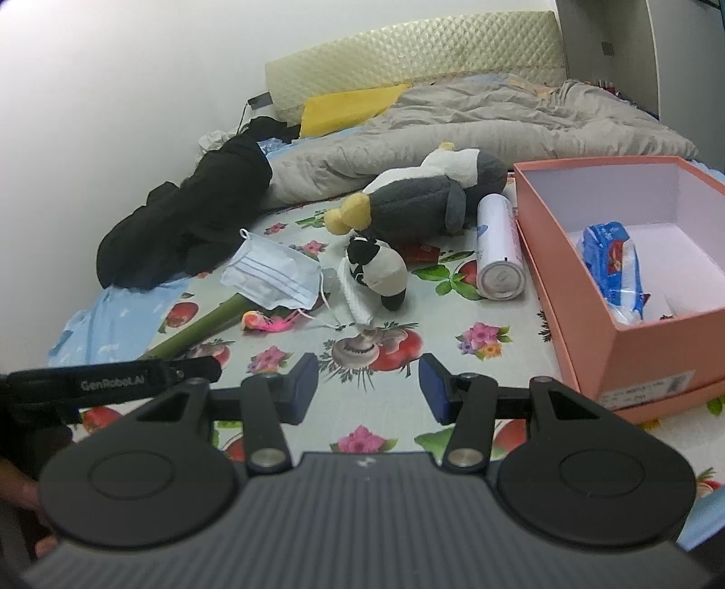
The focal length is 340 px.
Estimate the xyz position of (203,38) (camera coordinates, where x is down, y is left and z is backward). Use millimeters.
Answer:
(-1684, 1132, -1661)

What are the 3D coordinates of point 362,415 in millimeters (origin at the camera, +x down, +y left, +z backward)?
(125, 5, -300)

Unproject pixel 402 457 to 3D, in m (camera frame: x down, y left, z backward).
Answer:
(0.035, -0.007, -0.061)

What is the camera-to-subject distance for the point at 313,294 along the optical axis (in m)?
0.447

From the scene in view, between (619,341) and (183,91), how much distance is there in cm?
229.0

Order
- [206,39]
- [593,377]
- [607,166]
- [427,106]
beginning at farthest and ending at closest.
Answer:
[206,39] → [427,106] → [607,166] → [593,377]

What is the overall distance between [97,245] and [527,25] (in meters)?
2.502

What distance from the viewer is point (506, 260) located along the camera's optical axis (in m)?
0.355

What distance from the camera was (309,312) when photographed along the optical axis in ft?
1.507

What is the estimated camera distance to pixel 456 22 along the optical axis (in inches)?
56.94

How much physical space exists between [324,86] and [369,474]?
7.027 ft

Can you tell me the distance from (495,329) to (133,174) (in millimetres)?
1753

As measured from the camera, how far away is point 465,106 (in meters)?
0.940

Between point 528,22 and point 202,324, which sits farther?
point 528,22

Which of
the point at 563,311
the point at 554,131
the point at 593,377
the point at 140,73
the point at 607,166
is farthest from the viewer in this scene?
the point at 140,73

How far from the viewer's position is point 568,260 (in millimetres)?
241

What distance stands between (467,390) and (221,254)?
663 millimetres

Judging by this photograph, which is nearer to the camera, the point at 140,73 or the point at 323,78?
the point at 140,73

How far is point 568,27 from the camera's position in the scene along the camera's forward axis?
1.288m

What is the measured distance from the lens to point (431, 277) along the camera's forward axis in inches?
18.08

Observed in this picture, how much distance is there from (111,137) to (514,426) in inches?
72.10

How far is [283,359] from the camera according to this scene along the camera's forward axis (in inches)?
15.53

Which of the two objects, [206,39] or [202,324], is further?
[206,39]
